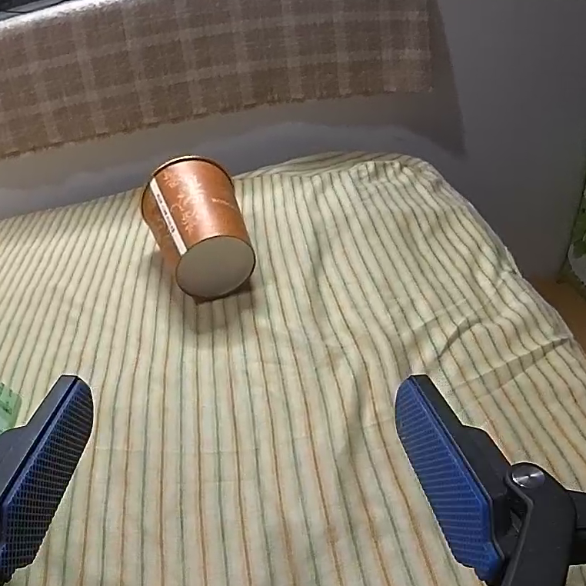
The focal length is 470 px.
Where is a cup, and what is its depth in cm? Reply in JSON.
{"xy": [191, 211], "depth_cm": 29.0}
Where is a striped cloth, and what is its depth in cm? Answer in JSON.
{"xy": [243, 568], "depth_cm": 15.9}
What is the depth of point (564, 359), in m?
0.22
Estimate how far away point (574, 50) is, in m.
0.44
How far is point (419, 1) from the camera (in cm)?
39.2
